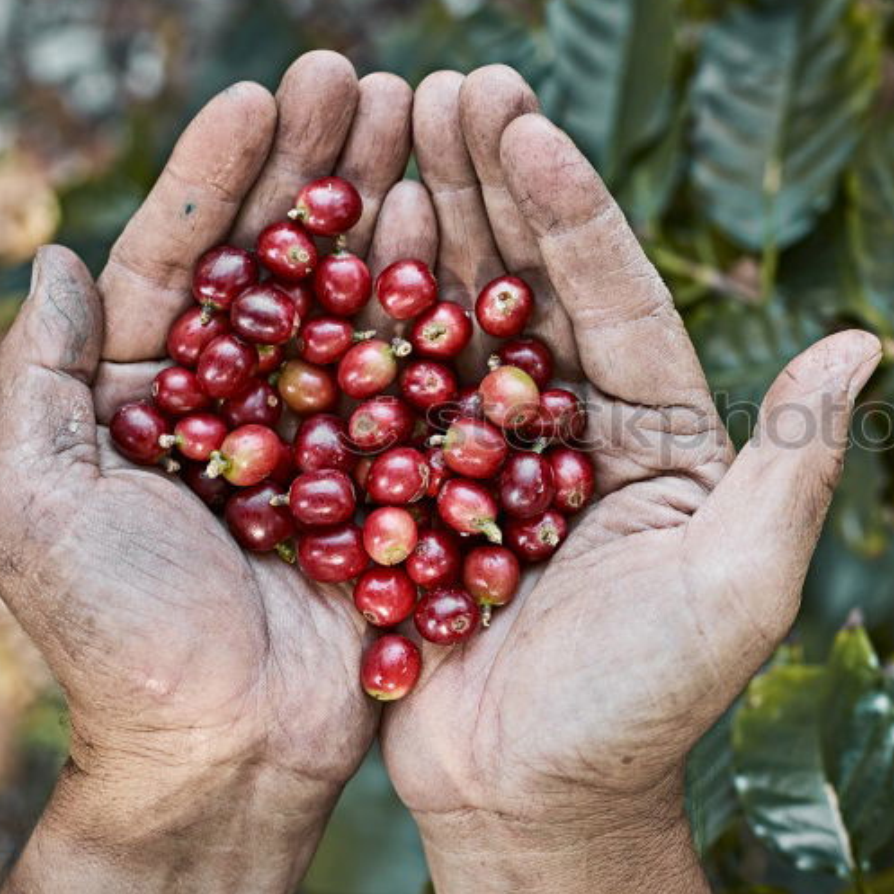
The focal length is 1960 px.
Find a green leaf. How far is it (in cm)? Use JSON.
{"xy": [781, 99], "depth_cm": 51.8}
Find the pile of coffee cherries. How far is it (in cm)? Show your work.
Position in the image: (366, 429)
Endpoints: (193, 277), (524, 565)
Apparent span = sqrt((524 - 193)^2 + (565 - 277)^2) = 439 px
Real span: about 10.7 cm
Depth = focal length * real span / apparent span = 1960 * 10.7 / 439 = 47.8 cm
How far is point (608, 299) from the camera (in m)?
0.452
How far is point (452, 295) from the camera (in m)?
0.505
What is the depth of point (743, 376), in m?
0.504
